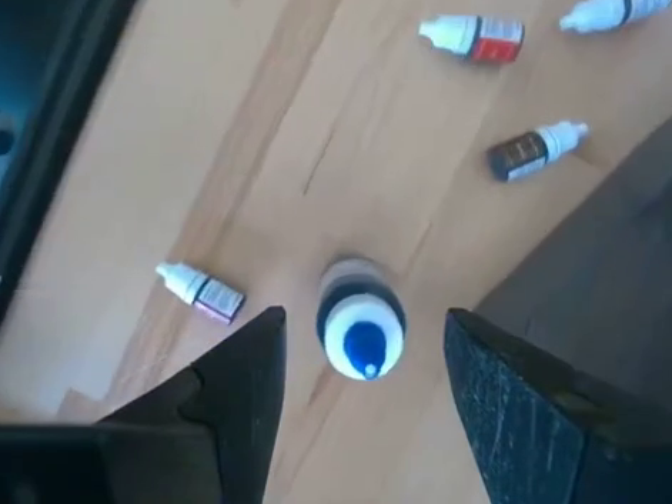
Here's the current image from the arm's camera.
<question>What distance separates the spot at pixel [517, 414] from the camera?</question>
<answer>Approx. 7 centimetres</answer>
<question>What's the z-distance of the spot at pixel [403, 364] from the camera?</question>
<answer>Approx. 26 centimetres</answer>
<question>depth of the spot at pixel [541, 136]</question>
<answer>Approx. 23 centimetres</answer>
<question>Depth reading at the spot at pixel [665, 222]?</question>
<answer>Approx. 25 centimetres</answer>
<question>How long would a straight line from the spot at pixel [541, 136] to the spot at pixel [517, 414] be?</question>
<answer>Approx. 19 centimetres</answer>
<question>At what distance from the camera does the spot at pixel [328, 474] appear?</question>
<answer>Approx. 27 centimetres</answer>
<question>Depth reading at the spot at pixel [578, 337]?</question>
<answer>Approx. 26 centimetres</answer>
